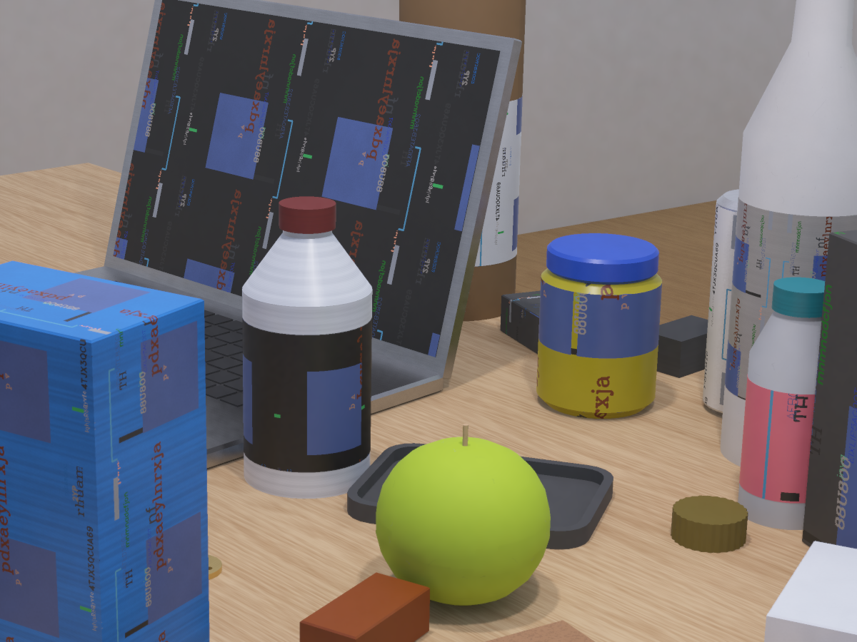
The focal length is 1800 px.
[request] Pick the nearer of the jar @ x=599, y=325 and the cap.
A. the cap B. the jar
[reply] A. the cap
[request] How much jaw opening does the cap require?
A. 8 cm B. 4 cm C. 2 cm D. 1 cm
[reply] B. 4 cm
[request] Teleop here, how wide is the bottle @ x=306, y=360 so I can set the jaws?
A. 7 cm B. 10 cm
[reply] A. 7 cm
[request] What is the true length of the bottle @ x=306, y=360, not its size in pixels?
A. 16 cm B. 8 cm C. 23 cm D. 11 cm
[reply] A. 16 cm
